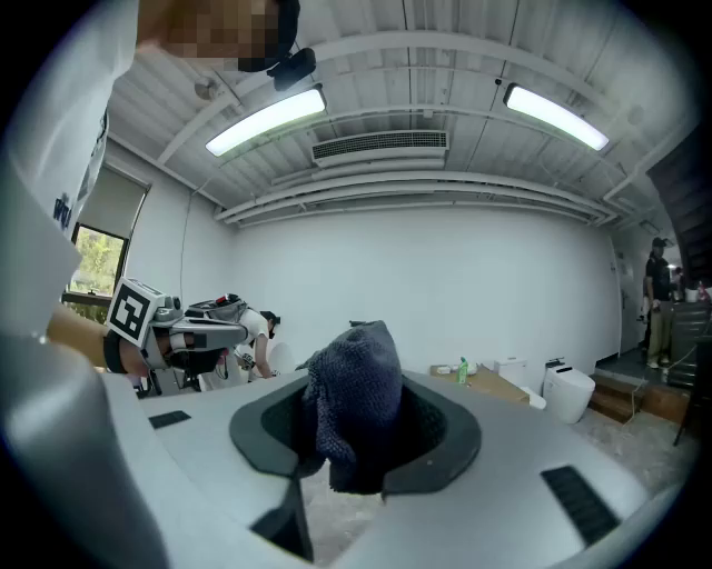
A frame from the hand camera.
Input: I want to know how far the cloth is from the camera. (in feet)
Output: 0.2 ft
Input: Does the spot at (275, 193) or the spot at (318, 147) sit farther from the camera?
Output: The spot at (275, 193)
